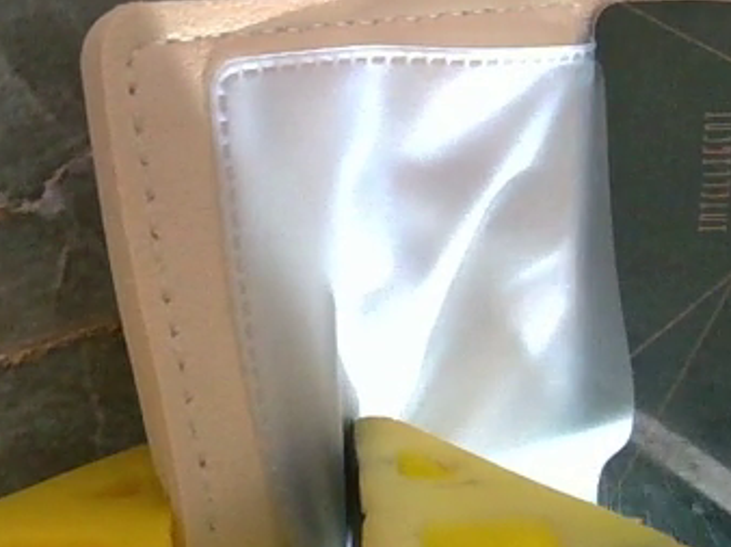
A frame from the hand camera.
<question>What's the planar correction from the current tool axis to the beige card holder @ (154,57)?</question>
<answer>left: 1.2 cm and up: 4.6 cm</answer>
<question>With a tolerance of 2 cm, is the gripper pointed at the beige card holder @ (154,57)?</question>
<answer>no</answer>
